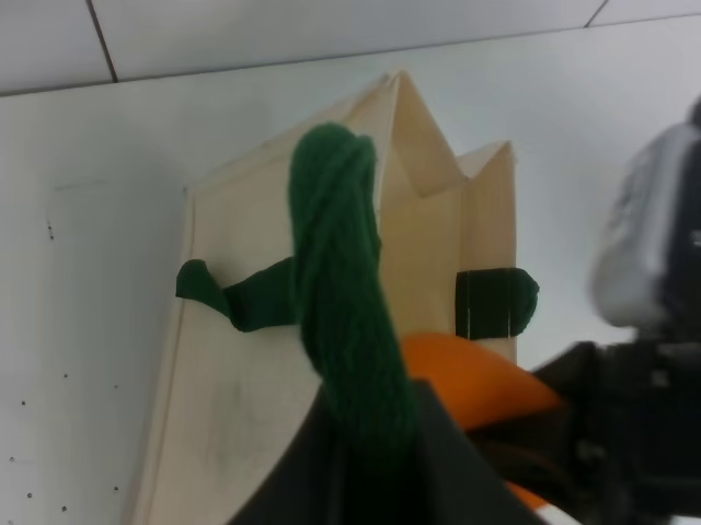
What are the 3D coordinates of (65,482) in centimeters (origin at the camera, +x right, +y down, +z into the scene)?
(-18.3, 13.6, 42.1)

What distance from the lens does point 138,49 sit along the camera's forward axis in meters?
0.445

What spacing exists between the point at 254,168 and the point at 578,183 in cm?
25.7

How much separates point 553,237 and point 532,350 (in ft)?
0.291

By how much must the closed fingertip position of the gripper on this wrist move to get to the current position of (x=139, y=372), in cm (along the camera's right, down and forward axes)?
(-14.7, 4.0, 31.7)

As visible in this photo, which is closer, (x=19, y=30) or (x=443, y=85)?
(x=19, y=30)

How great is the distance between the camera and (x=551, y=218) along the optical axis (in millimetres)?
512

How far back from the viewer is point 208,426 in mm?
410

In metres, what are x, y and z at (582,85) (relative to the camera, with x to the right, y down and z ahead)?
(0.182, -0.146, 0.540)

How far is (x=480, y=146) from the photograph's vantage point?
51.4 cm

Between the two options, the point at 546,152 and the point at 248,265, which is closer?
the point at 248,265

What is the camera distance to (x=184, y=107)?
0.482 metres

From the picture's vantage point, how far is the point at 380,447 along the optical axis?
0.095 m

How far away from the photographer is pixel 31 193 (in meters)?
0.453

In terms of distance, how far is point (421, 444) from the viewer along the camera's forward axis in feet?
0.314

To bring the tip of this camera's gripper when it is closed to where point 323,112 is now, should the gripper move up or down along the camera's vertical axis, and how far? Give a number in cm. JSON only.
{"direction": "up", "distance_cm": 14.0}

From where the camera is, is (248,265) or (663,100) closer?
(248,265)

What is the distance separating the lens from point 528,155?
20.44 inches

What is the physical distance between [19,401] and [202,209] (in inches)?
6.64

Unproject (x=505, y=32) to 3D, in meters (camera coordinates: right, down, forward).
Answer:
(0.118, -0.186, 0.532)

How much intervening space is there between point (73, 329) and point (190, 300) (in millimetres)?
76

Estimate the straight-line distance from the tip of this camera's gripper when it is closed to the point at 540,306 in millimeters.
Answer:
395

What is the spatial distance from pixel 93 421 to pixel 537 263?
0.330 m

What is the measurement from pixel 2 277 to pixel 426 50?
34.7cm

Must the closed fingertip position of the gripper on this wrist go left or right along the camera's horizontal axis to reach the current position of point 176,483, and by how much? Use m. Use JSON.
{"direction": "left", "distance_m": 0.115}
